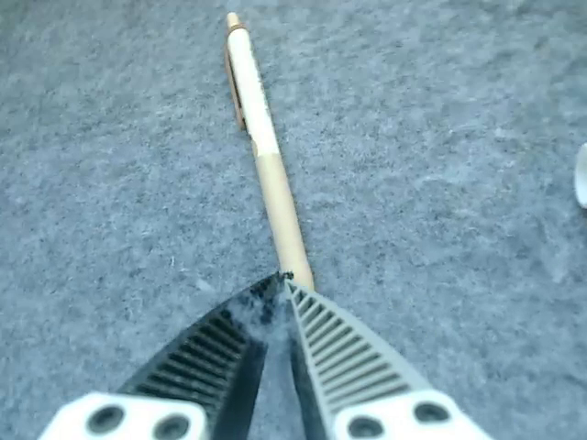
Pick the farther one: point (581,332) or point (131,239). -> Point (131,239).
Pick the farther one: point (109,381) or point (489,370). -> Point (109,381).
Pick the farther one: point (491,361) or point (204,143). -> Point (204,143).
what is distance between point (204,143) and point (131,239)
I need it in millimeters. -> Roughly 53 mm.
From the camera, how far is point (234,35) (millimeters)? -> Roughly 181 mm.
